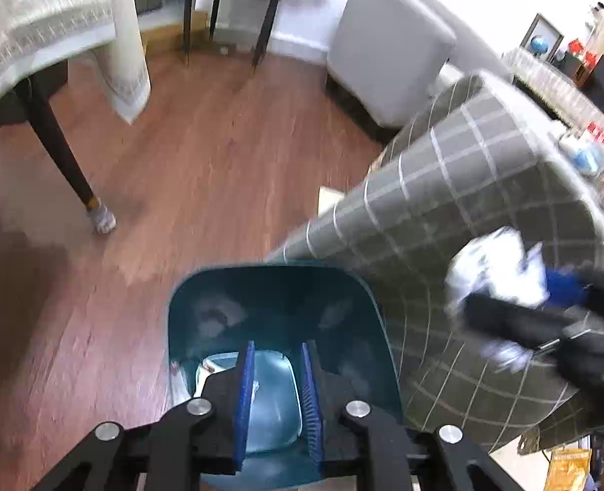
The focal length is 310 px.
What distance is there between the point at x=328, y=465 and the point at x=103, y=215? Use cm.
66.8 cm
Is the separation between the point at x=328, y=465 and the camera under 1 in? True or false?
False
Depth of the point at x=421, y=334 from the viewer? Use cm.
34.7 cm
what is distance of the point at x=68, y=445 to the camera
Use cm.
33.0 cm
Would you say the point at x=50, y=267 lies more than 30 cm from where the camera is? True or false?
True
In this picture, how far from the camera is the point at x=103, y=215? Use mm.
557 mm
